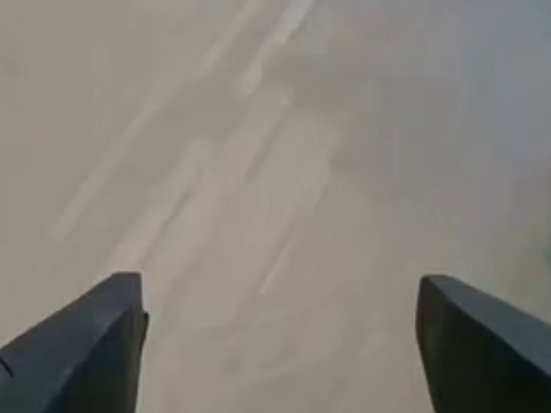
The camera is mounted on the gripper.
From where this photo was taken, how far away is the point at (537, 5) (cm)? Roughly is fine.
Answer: About 33 centimeters.
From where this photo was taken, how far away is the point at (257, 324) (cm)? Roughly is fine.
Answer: About 24 centimeters.
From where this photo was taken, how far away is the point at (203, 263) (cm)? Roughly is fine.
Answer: About 25 centimeters.
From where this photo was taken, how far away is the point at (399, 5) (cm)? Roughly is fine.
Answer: About 31 centimeters.
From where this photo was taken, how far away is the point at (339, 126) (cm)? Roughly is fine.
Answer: About 28 centimeters.
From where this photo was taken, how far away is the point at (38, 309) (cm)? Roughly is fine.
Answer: About 23 centimeters.
